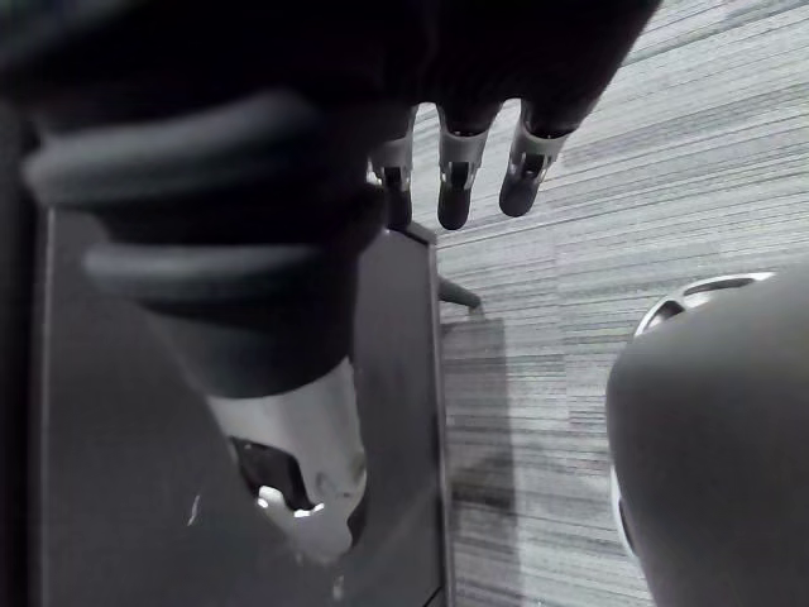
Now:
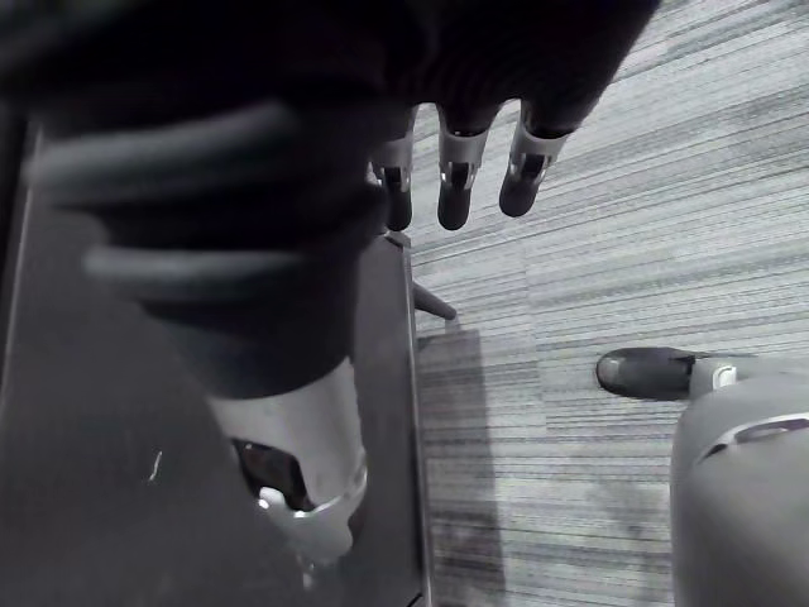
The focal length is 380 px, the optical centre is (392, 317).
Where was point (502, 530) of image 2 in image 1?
[520, 517]
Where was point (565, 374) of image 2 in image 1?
[592, 370]
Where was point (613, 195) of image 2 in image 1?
[656, 180]
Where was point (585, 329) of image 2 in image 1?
[616, 324]
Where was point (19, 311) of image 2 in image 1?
[57, 380]
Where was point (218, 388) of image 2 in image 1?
on the gripper
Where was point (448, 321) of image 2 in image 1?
[471, 309]
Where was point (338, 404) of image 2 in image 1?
on the gripper
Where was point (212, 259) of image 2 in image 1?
on the gripper
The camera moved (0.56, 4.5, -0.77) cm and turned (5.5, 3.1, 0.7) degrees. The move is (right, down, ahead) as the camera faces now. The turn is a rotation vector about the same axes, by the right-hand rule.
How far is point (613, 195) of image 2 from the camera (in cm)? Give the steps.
Same point in image 1: (656, 180)
Lens distortion: small
With the camera's turn undone = (656, 180) rotated by (-5.5, -3.1, -0.7) degrees = (618, 221)
Parallax in y = 221 - 195 = 26 px
Pixels from centre = 221 - 317 = -96 px
Depth = (focal length * move down - pixels from centre * move ahead) / parallax = (380 * 4.5 - (-96) * (-0.77)) / 26 = (1710 - 73.92) / 26 = 1636.08 / 26 = 62.9 cm
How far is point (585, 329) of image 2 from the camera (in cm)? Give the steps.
Same point in image 1: (616, 324)
Lens distortion: small
With the camera's turn undone = (616, 324) rotated by (-5.5, -3.1, -0.7) degrees = (591, 357)
Parallax in y = 357 - 329 = 28 px
Pixels from centre = 357 - 317 = 40 px
Depth = (focal length * move down - pixels from centre * move ahead) / parallax = (380 * 4.5 - 40 * (-0.77)) / 28 = (1710 - (-30.8)) / 28 = 1740.8 / 28 = 62.2 cm
